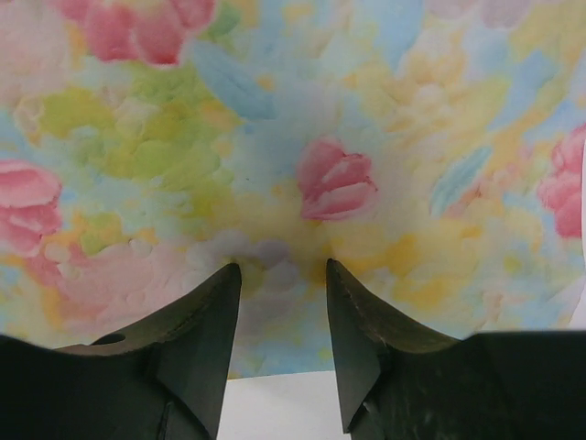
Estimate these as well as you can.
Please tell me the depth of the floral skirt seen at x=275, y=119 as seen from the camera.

11.7cm

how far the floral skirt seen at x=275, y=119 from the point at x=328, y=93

1.9cm

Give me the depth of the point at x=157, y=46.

10.5cm

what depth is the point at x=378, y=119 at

11.9cm

